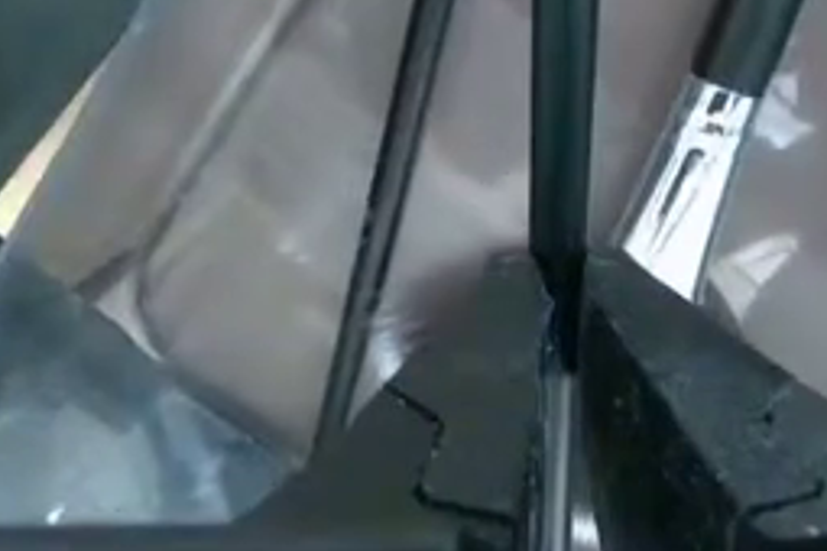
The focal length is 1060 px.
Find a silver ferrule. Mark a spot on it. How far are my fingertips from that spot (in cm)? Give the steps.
Where the fingertips would meet: at (580, 311), depth ~ 10.9 cm
Silver ferrule: at (682, 196), depth ~ 17.0 cm
Forward = object depth - fingertip depth = 17.0 - 10.9 = 6.1 cm
Right of the fingertips ~ 2.2 cm
Down from the fingertips ~ -0.8 cm
Distance = sqrt(forward**2 + right**2 + down**2) = sqrt(6.1**2 + 2.2**2 + (-0.8)**2) = 6.5 cm
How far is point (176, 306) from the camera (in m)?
0.201
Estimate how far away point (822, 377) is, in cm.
18.7
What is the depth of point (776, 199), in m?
0.179
